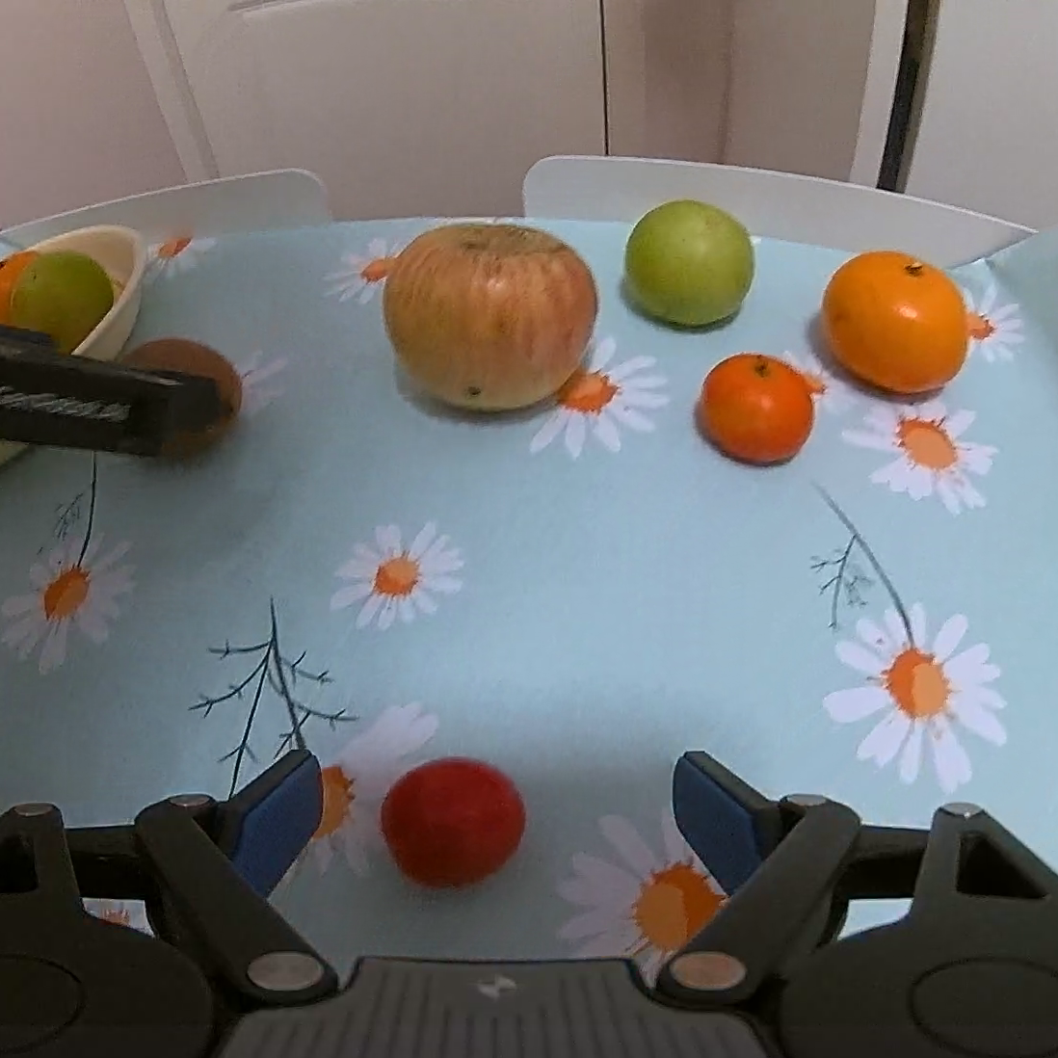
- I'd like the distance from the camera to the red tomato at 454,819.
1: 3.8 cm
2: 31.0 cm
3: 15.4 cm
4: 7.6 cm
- 3
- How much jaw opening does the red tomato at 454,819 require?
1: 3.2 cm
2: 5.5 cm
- 1
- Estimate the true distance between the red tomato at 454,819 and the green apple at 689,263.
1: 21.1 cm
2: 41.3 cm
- 1
